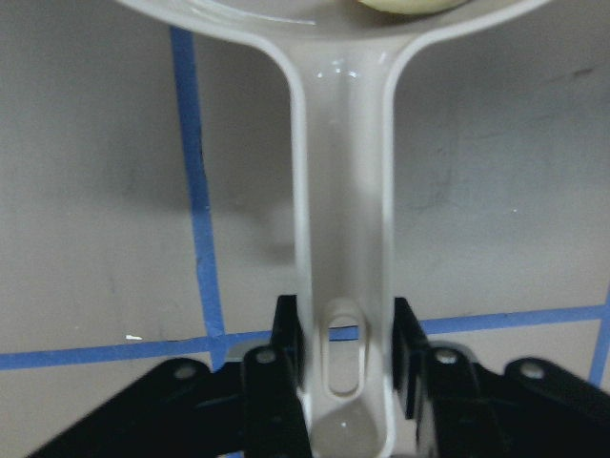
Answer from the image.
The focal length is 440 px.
Is point (x=73, y=340) nearer to the point the photo was taken from than point (x=322, y=31)? Return a boolean.
False
Camera-to-point (x=143, y=322) range, in m?
Approx. 0.232 m
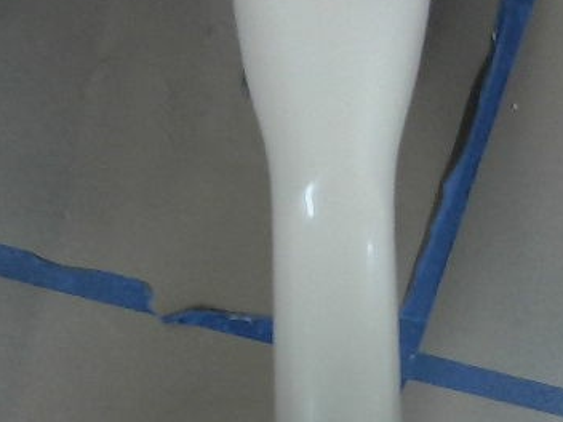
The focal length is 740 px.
Camera-to-point (x=8, y=360) range, in m?
Approx. 0.230 m
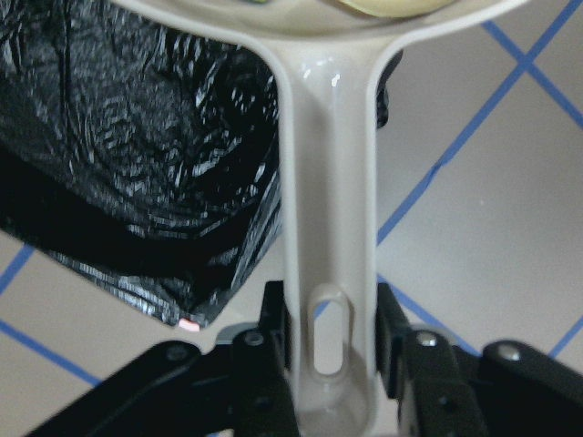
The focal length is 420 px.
Camera-to-point (x=13, y=162) range, in m?
Approx. 0.336 m
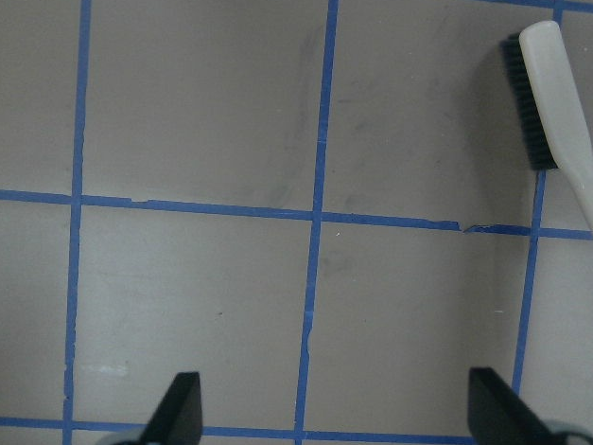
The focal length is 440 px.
Camera-to-point (x=544, y=222) range, in m?
Approx. 0.470 m
